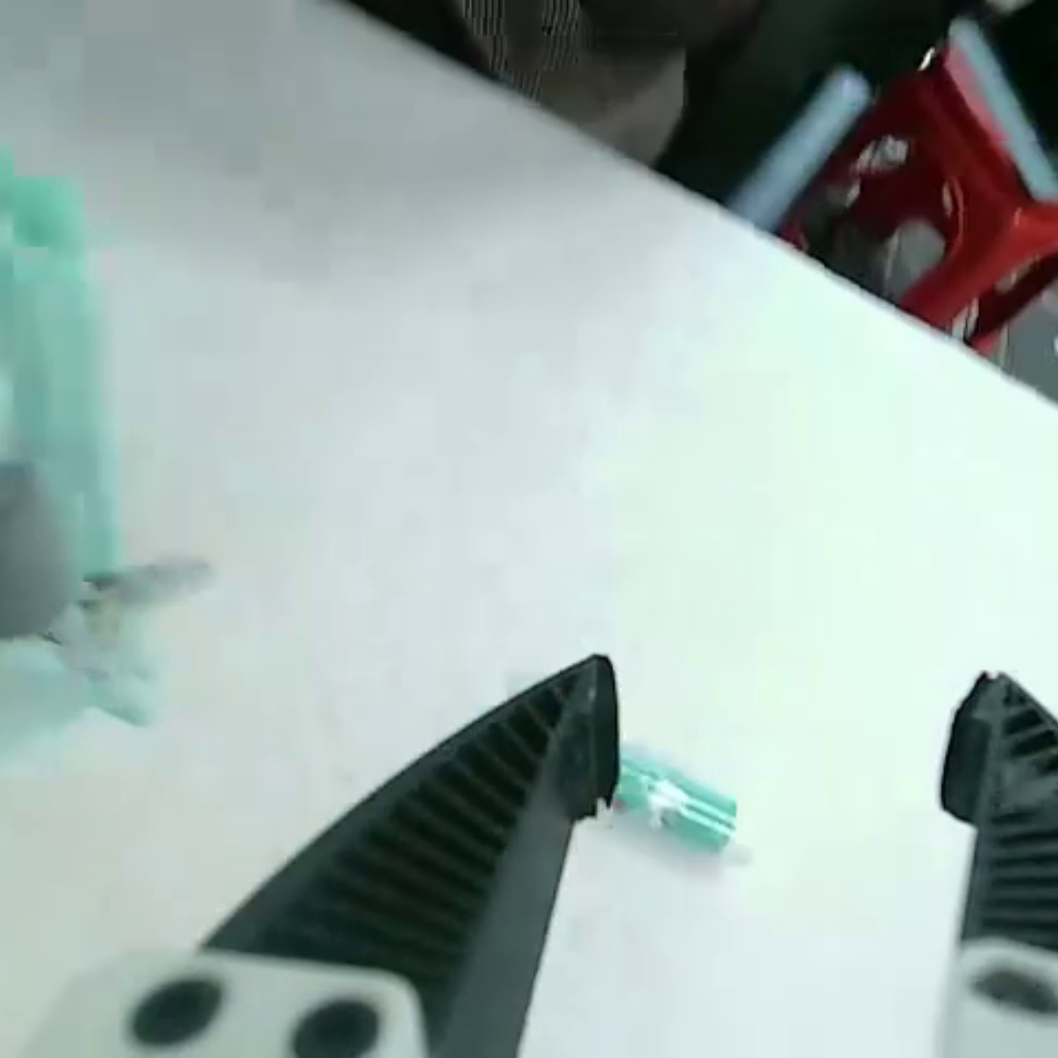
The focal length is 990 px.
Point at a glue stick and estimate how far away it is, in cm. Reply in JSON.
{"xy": [675, 805], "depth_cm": 33.4}
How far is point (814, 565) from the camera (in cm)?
39.4
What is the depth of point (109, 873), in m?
0.264
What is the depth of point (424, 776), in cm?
10.6
